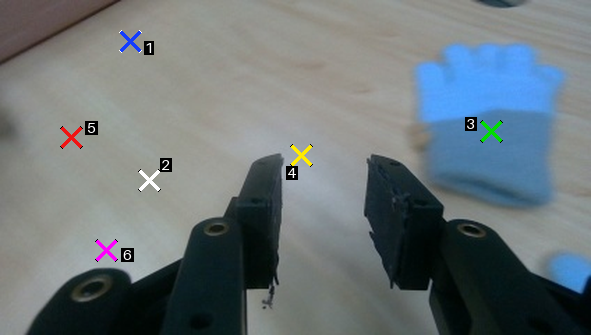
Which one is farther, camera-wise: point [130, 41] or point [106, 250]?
Point [130, 41] is further away.
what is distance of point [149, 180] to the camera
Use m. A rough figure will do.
About 0.18 m.
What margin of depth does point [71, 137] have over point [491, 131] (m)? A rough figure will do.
Around 0.04 m, I think.
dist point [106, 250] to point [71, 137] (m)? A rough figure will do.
My estimate is 0.10 m.
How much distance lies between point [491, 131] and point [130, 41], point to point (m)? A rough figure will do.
Roughly 0.29 m.
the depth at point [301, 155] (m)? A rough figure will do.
It's 0.19 m away.
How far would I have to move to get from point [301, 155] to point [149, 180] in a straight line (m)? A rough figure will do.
Straight line: 0.09 m.
